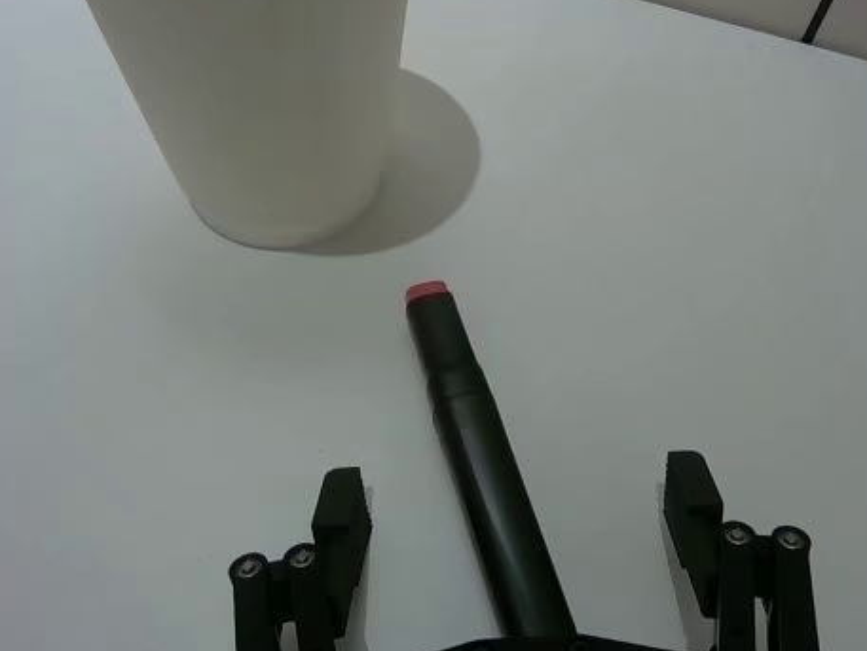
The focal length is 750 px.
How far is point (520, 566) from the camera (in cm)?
16.4
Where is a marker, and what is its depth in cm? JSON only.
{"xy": [528, 598], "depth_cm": 16.0}
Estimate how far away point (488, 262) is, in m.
0.234
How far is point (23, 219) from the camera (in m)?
0.230
